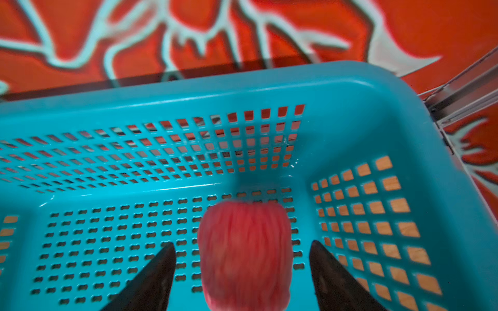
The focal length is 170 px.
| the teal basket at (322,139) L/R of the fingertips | Right. |
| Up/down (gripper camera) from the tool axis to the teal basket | Up. |
